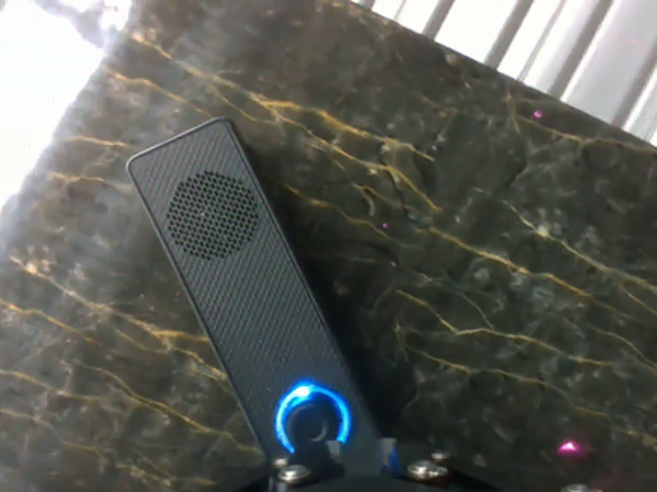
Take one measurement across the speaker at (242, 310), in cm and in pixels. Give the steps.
Real span ≈ 5.5 cm
Endpoints: (205, 328), (304, 280)
Apparent span = √((304 − 205)² + (328 − 280)²) = 110 px
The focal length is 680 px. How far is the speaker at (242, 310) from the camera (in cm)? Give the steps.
Distance from the camera = focal length × real span / apparent span = 680 × 5.5 / 110 = 34.0 cm
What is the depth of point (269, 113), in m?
0.393
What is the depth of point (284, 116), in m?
0.393
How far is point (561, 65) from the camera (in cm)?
39.3
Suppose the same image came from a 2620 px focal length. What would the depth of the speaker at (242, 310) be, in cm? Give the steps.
Distance from the camera = focal length × real span / apparent span = 2620 × 5.5 / 110 = 131.0 cm
